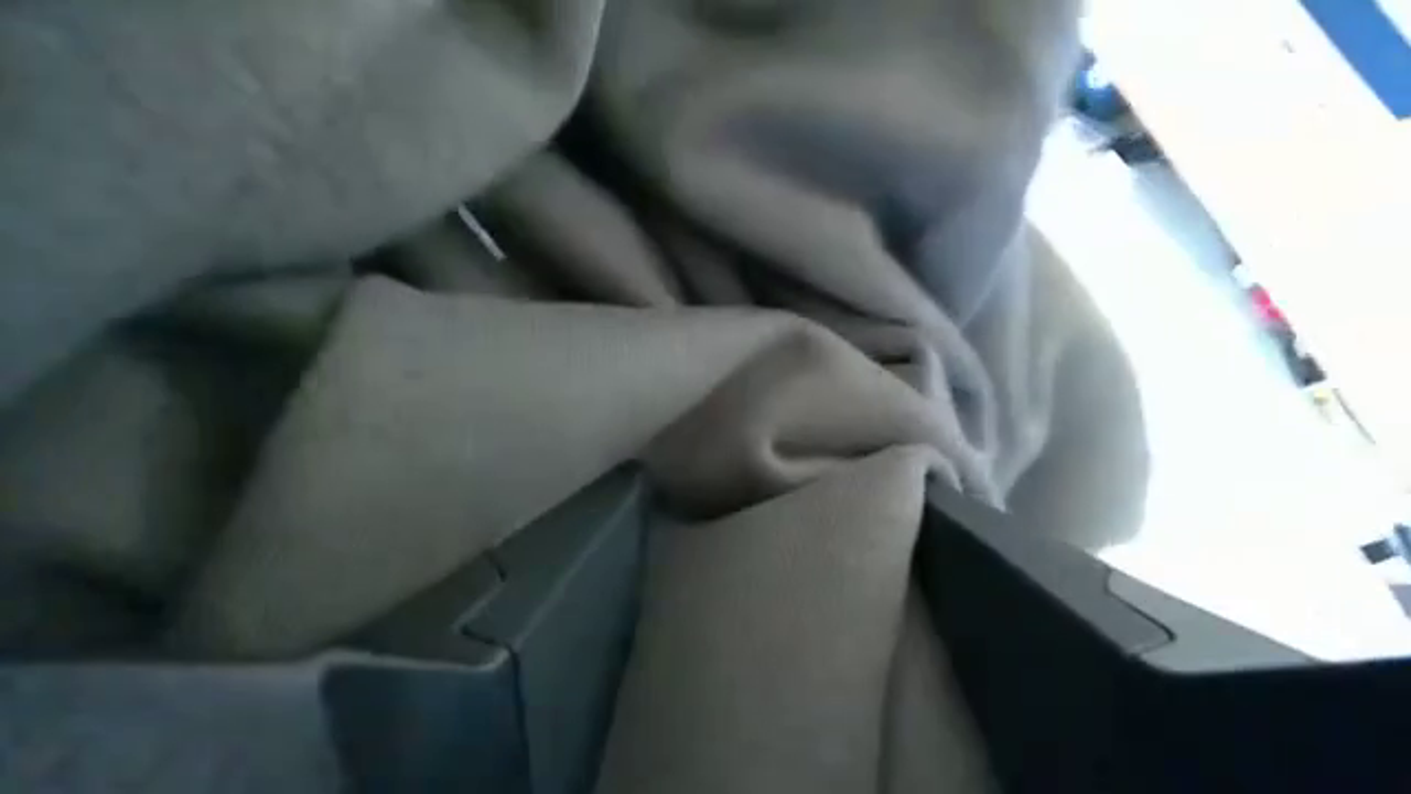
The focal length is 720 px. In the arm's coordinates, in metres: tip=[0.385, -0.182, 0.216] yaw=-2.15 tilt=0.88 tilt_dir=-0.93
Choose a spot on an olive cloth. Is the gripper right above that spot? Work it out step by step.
Olive cloth: pixel (774, 477)
Spot straight below the gripper: (773, 521)
Error right in the image ~ -0.007 m
Error up in the image ~ 0.001 m
Image right, in the arm's axes = (cos(yaw), sin(yaw)) = (cos(-2.15), sin(-2.15)) = (-0.547, -0.837)
Image up, in the arm's axes = (-sin(yaw), cos(yaw)) = (0.837, -0.547)
Move = error right * image right + error up * image up = -0.007 * (-0.547, -0.837) + 0.001 * (0.837, -0.547) = (0.005, 0.005) m
Goal = tip + move = (0.385, -0.182) + (0.005, 0.005) = (0.390, -0.177) m
Length of the move = sqrt(0.005**2 + 0.005**2) = 0.007 m
Lined up (within 0.02 m)? 0.007 < 0.02, so yes
